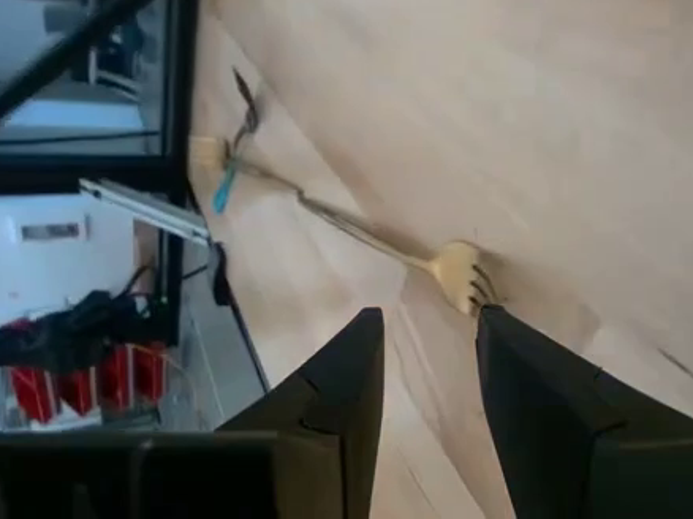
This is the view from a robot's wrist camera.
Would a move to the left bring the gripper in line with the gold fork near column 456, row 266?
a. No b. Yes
a
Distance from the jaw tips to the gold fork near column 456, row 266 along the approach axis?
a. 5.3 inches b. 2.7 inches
b
